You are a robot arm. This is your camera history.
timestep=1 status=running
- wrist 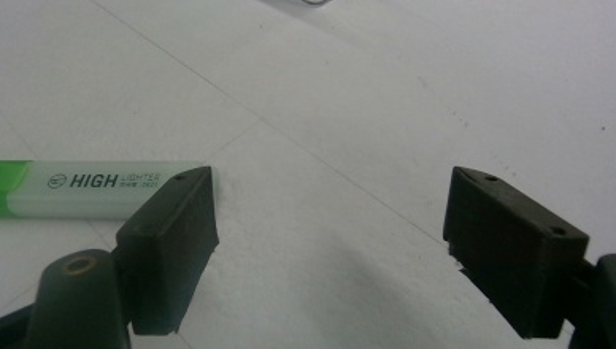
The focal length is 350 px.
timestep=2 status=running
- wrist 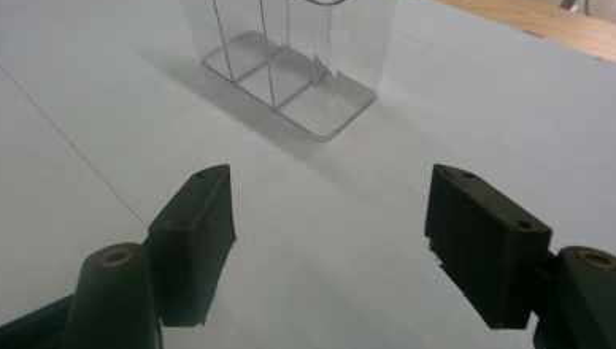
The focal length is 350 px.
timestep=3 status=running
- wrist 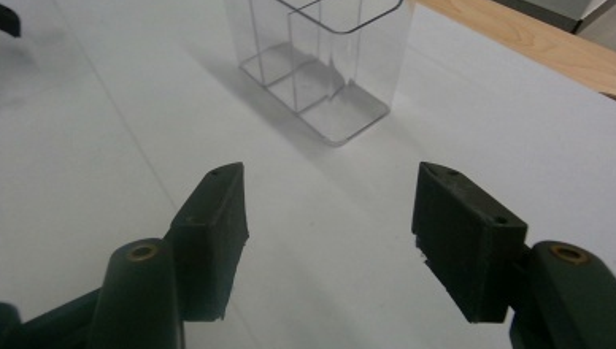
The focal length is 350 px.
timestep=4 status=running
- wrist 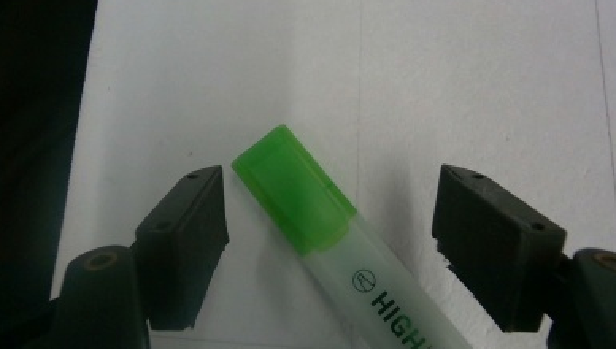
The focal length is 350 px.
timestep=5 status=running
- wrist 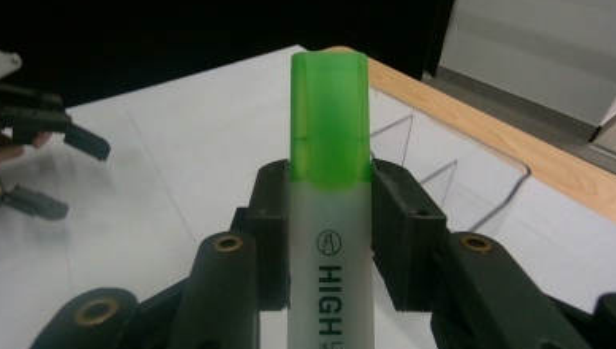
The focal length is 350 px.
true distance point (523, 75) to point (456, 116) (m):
1.316
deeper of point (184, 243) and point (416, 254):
point (184, 243)
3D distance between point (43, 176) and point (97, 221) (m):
0.103
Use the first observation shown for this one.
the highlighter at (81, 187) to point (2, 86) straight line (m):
0.118
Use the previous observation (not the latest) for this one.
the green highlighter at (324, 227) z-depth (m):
0.110
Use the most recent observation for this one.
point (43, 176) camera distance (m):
0.345
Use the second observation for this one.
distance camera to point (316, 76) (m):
0.184
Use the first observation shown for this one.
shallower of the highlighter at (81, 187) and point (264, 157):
highlighter at (81, 187)
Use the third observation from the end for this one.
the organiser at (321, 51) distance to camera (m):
0.188
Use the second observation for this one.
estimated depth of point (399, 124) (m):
0.222
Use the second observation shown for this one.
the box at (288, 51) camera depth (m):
0.187
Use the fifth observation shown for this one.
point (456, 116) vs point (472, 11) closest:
point (456, 116)
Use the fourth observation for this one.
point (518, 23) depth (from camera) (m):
0.136
